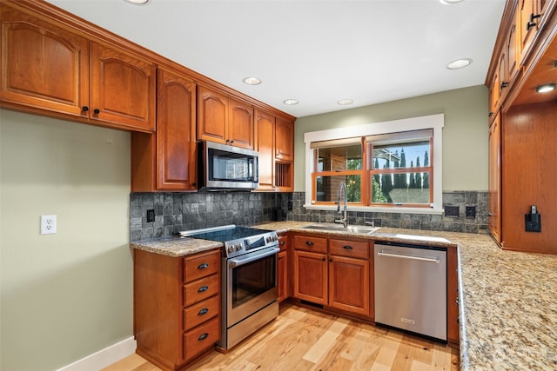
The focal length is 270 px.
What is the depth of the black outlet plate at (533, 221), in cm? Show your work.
Edges: (532, 213), (532, 232)
True size: about 12.8 cm
Size in the image = 232 - 213 = 19 px
Depth = focal length * true size / size in the image = 270 * 12.8 / 19 = 181.9 cm
